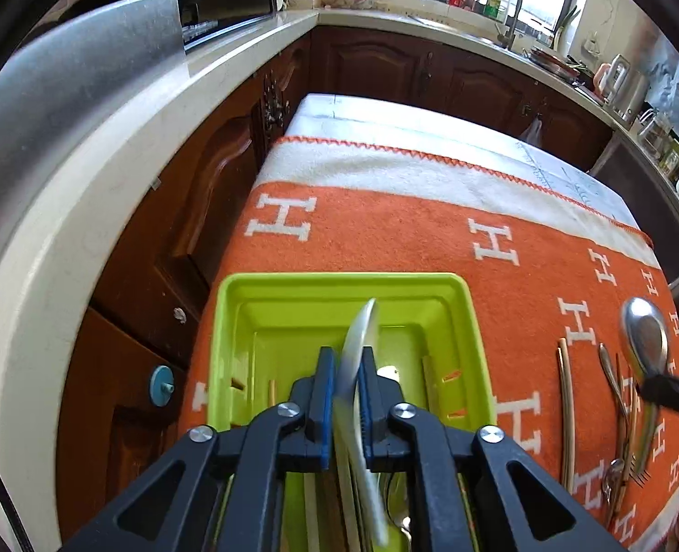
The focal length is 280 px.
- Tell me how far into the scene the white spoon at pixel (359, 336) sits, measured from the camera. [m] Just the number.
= 0.124
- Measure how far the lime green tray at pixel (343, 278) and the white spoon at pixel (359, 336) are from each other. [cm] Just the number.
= 2.7
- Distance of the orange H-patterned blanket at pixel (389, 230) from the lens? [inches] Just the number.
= 8.1
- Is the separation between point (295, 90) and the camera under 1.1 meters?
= Yes.
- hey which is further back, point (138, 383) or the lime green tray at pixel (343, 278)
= point (138, 383)
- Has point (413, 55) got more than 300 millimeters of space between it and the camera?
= Yes.
